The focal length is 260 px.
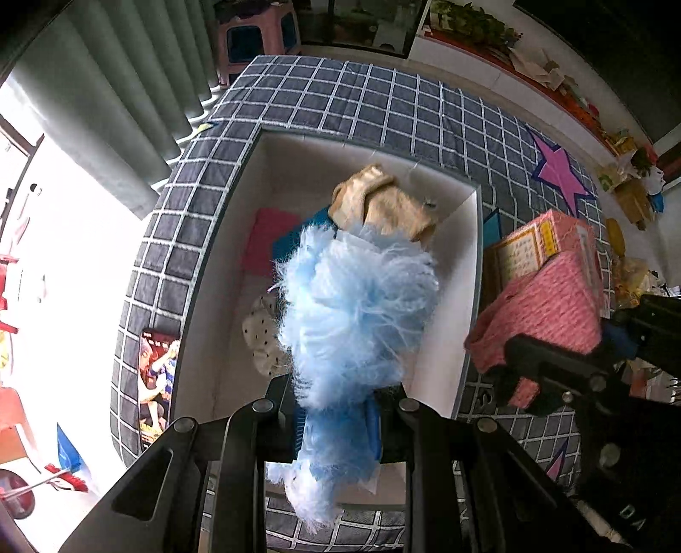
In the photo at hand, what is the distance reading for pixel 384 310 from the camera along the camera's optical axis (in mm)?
65

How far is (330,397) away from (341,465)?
0.030 m

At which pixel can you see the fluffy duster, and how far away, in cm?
[358, 306], 6.6 cm

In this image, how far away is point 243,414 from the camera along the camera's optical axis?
71 millimetres

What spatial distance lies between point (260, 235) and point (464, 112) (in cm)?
39.7

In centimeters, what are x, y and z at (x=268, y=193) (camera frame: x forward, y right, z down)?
(26.8, -7.2, -10.6)

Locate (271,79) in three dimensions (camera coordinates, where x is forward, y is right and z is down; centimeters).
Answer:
(31.2, -10.2, -33.9)

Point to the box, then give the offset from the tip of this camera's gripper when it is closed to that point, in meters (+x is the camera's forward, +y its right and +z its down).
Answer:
(298, 170), offset (0.114, -0.036, -0.155)

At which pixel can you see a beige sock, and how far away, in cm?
[383,204], 17.5 cm

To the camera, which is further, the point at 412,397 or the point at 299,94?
the point at 299,94

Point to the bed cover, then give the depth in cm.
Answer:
[383,106], 31.8 cm

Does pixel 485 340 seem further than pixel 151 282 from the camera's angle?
No

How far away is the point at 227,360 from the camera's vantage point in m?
0.244

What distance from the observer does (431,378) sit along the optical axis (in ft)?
0.720

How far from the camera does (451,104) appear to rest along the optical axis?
1.084 ft

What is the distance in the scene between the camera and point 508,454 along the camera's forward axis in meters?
0.051

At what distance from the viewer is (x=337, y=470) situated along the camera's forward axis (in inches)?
3.10

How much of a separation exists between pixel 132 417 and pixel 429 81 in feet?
2.225

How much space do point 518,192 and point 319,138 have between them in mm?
330

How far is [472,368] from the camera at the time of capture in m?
0.266

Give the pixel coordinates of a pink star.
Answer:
[560,175]

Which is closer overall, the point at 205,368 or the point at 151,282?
the point at 205,368
